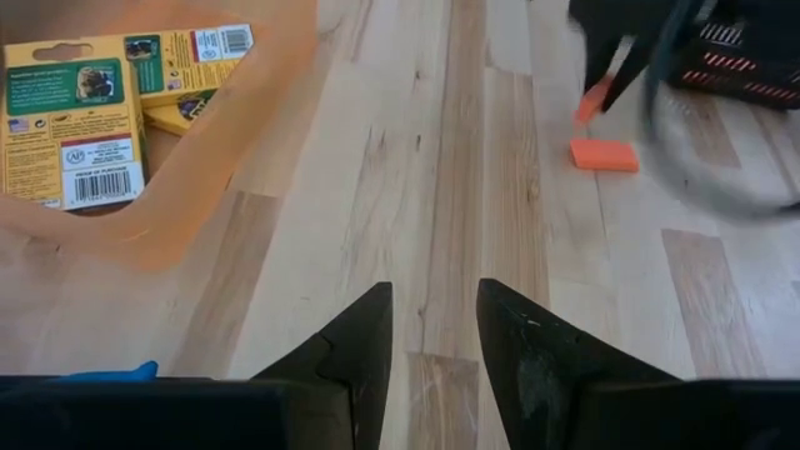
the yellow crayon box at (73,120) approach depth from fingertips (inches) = 6.1
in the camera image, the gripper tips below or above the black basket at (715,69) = below
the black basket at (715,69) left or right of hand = right
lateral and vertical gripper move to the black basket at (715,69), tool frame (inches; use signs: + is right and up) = 10.5, 2.7
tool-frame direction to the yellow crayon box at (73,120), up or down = up
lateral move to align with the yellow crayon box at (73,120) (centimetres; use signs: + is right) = -21.1
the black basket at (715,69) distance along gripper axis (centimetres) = 28.6
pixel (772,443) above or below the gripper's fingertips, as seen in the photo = below
